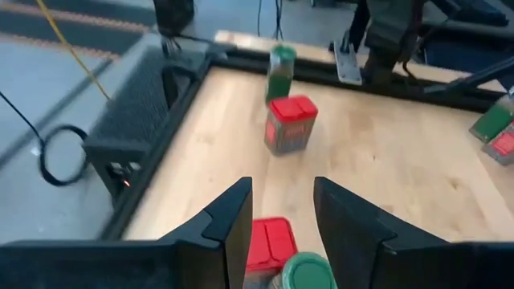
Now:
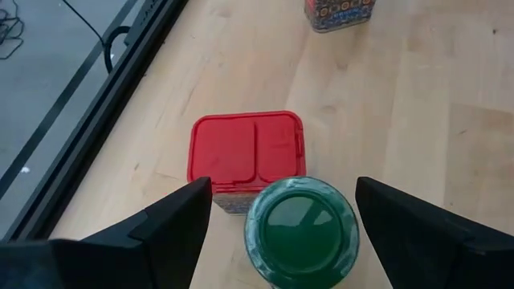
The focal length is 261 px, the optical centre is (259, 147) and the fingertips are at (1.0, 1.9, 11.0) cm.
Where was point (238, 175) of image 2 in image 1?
[260, 258]
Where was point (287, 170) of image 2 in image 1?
[289, 252]
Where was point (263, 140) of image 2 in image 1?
[271, 235]
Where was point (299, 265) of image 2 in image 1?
out of view
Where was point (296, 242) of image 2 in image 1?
out of view
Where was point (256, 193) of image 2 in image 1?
[272, 268]
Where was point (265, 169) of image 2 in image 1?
[276, 253]
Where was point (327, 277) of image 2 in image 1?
out of view
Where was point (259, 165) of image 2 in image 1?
[271, 251]
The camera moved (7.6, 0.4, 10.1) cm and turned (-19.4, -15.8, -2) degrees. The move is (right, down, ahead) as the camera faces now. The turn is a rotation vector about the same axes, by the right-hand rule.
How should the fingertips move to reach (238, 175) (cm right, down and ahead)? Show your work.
Same point in image 1: (260, 258)
Lens distortion: small
Without the rotation = (260, 258) rotated by (19.4, 15.8, 2) degrees = (329, 167)
Shift in x = 329 - 238 = 91 px
Pixels from centre = 329 - 259 = 70 px
Depth = (focal length * move right - pixels from centre * move ahead) / shift = (261 * 7.6 - 70 * 10.1) / 91 = (1983.6 - 707) / 91 = 1276.6 / 91 = 14.0 cm
Right of the camera = (x - centre x) * depth / focal length = (238 - 259) * 14.0 / 261 = -1.1 cm
Down from the camera = (y - centre y) * depth / focal length = (175 - 147) * 14.0 / 261 = 1.5 cm
Offset = (right, down, depth) - fingertips = (-1.1, 1.5, 14.0) - (1.0, 1.9, 11.0) = (-2.1, -0.4, 3.0) cm
If I closed now, would that point be between the fingertips? no
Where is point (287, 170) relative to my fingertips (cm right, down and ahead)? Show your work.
Same point in image 1: (289, 252)
Lens distortion: small
Without the rotation = (289, 252) rotated by (19.4, 15.8, 2) degrees = (359, 164)
Shift in x = 359 - 287 = 72 px
Pixels from centre = 359 - 259 = 100 px
Depth = (focal length * move right - pixels from centre * move ahead) / shift = (261 * 7.6 - 100 * 10.1) / 72 = (1983.6 - 1010) / 72 = 973.6 / 72 = 13.5 cm
Right of the camera = (x - centre x) * depth / focal length = (287 - 259) * 13.5 / 261 = 1.4 cm
Down from the camera = (y - centre y) * depth / focal length = (170 - 147) * 13.5 / 261 = 1.2 cm
Offset = (right, down, depth) - fingertips = (1.4, 1.2, 13.5) - (1.0, 1.9, 11.0) = (0.4, -0.7, 2.5) cm
If I closed now, would that point be between the fingertips? no
